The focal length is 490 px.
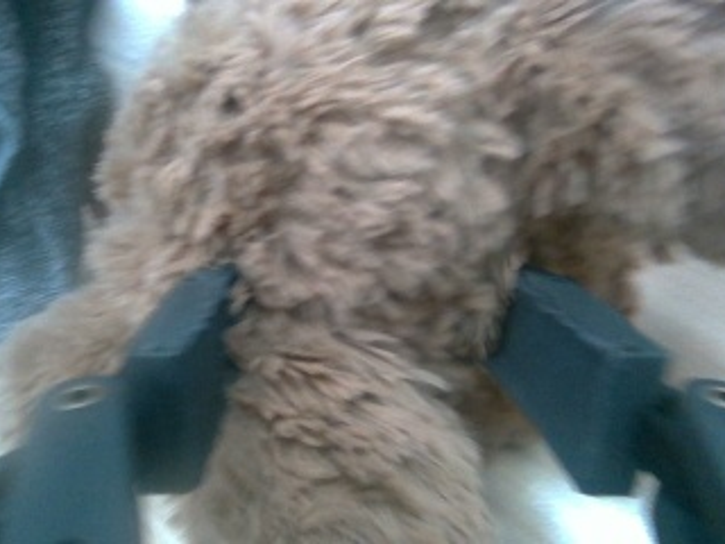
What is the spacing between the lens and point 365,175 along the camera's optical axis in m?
0.085

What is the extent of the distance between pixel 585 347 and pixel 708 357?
0.082 metres

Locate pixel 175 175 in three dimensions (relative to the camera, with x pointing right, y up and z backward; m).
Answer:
(-0.039, 0.020, -0.099)

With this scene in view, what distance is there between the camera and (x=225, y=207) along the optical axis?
94 mm

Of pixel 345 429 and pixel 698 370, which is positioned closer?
pixel 345 429

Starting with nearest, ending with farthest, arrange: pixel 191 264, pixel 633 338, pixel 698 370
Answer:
pixel 633 338 → pixel 191 264 → pixel 698 370

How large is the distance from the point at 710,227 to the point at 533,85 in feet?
0.133

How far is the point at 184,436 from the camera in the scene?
7.3 centimetres

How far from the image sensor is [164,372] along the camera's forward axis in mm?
70

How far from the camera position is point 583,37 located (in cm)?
8.1

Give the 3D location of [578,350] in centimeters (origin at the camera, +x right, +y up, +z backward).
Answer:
(3.3, -1.2, -7.8)

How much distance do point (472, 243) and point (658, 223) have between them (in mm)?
33

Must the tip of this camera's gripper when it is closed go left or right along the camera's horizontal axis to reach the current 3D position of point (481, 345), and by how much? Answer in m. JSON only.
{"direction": "right", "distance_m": 0.022}

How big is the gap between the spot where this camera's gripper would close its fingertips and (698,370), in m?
0.087

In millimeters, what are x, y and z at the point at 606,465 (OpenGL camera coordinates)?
(37, -30, -78)

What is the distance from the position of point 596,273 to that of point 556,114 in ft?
0.103

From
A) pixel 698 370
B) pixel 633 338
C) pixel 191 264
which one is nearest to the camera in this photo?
pixel 633 338

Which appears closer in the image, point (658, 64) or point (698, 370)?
point (658, 64)

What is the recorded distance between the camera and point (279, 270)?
90mm

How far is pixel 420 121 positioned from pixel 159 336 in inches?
2.13

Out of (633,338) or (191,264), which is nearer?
(633,338)

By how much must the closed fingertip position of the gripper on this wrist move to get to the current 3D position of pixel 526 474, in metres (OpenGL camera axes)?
(0.039, -0.040, -0.008)

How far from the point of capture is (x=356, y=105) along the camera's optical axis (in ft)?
0.276

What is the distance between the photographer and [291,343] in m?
0.087

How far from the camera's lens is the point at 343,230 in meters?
0.087

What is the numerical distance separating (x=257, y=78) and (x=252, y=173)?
0.055ft

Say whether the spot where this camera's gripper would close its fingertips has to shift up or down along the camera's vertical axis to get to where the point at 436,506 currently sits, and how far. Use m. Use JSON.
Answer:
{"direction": "down", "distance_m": 0.029}
